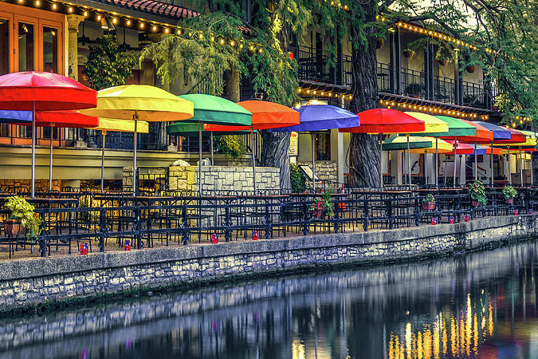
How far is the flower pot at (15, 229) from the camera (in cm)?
1103.9
